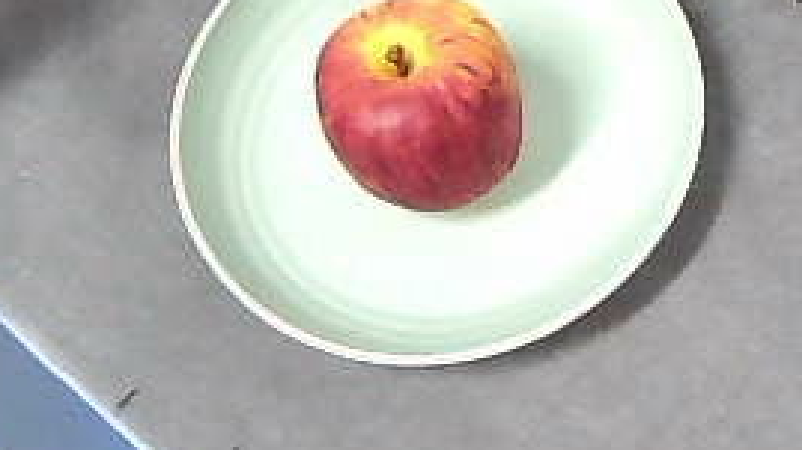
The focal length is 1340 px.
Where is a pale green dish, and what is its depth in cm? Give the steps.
Location: (371, 278)
Endpoints: (174, 123), (702, 123)
Size in the image = 702 − 174 = 528 px
True size ≈ 19.7 cm
Depth = focal length × true size ÷ size in the image = 1340 × 19.7 ÷ 528 = 50.0 cm
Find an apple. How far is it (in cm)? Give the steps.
Location: (415, 84)
Endpoints: (319, 119), (516, 86)
Size in the image = √((516 − 319)² + (119 − 86)²) = 200 px
True size ≈ 6.9 cm
Depth = focal length × true size ÷ size in the image = 1340 × 6.9 ÷ 200 = 46.2 cm
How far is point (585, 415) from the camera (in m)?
0.48
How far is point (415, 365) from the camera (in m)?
0.49
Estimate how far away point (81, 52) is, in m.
0.55
